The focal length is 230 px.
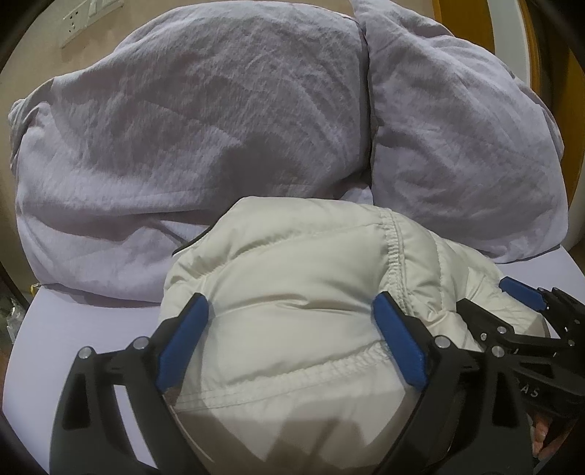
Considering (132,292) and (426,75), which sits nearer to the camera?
(426,75)

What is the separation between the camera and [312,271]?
0.348ft

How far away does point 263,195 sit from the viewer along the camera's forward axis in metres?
0.204

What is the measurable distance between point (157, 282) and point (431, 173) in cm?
31.1

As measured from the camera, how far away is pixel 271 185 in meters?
0.200

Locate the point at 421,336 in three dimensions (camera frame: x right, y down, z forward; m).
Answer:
(0.052, 0.039, 0.074)

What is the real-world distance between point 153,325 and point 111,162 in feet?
0.573

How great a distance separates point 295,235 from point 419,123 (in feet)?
0.617

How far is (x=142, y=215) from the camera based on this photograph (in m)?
0.190

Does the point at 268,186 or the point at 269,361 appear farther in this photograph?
the point at 268,186

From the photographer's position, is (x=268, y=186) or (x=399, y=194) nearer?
(x=268, y=186)

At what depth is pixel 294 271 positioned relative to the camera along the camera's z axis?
4.19 inches

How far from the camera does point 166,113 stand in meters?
0.149

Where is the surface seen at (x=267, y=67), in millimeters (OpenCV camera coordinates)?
(-21, -144, 147)

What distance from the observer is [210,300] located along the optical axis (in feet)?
0.367

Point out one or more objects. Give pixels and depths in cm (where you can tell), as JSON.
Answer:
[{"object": "wall switch plate", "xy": [85, 17]}, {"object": "cream quilted puffer jacket", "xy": [293, 277], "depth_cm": 10.5}, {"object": "lilac bed sheet", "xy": [85, 329]}]

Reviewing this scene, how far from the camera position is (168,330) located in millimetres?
77

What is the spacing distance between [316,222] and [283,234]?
0.020 metres
